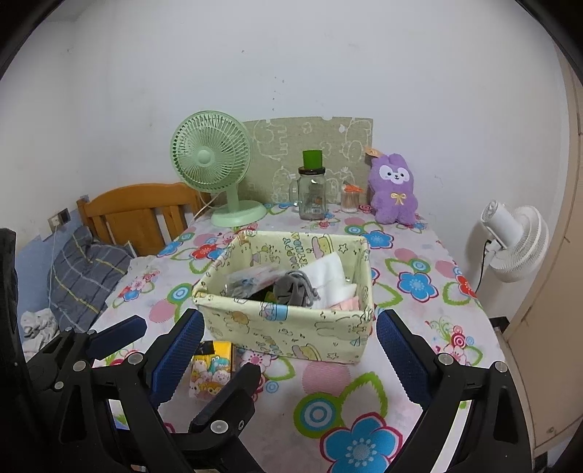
delta depth the surface at (188, 244) vs the surface at (256, 380)? Use a full sentence.

Along the optical axis, the surface at (188, 244) lies beyond the surface at (256, 380) by 17.2 in.

Figure out whether the surface at (469, 209) or the surface at (325, 345) is nearer the camera. Use a full sentence.

Between the surface at (325, 345) and the surface at (469, 209), the one that comes first in depth is the surface at (325, 345).

Which of these two is further from the camera: the surface at (274, 331), the surface at (279, 205)? Use a full sentence.

Measured from the camera, the farther of the surface at (274, 331) and the surface at (279, 205) is the surface at (279, 205).

Checking: how far is the surface at (259, 329) from my camera right now? Use a full sentence.

Along the camera's viewing axis, the surface at (259, 329) is 9.2 in out.

Next, the distance between the surface at (188, 244) and the surface at (325, 345). Use a full sentence.

In the real scene, the surface at (188, 244) and the surface at (325, 345) are separated by 17.8 in, point to point.

